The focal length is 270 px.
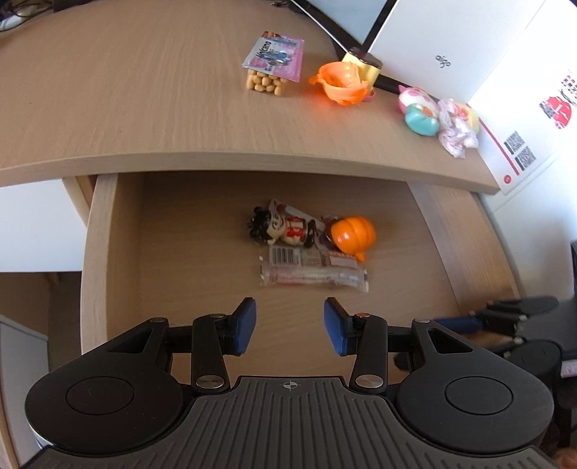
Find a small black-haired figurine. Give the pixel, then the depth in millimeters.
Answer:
[277, 231], 274 millimeters

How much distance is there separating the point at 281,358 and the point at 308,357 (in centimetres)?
2.7

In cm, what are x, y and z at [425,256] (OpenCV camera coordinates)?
(20.6, 2.3, 34.6)

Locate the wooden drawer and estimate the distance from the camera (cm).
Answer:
(108, 252), 13.3 cm

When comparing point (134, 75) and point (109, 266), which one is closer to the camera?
point (109, 266)

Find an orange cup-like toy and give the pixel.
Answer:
(341, 83)

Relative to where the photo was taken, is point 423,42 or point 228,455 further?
point 423,42

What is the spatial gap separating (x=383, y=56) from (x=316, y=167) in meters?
0.185

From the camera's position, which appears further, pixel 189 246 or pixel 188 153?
pixel 189 246

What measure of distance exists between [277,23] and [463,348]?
1.528ft

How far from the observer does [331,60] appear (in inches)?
11.62

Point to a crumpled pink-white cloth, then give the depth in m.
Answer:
(456, 133), 0.241 m

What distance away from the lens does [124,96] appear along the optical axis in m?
0.155

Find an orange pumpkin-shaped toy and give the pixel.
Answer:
[351, 235]

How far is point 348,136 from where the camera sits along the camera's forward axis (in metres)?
0.200

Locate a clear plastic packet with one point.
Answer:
[313,272]

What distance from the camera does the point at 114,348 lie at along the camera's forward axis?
6.9cm

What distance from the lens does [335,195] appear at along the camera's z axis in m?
0.343

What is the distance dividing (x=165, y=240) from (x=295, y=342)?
0.530 ft

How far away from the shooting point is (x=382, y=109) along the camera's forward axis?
0.249 meters

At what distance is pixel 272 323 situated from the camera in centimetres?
24.6

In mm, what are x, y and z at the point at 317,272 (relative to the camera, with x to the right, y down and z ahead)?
(37, 33, 276)

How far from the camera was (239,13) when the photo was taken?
32.2 cm
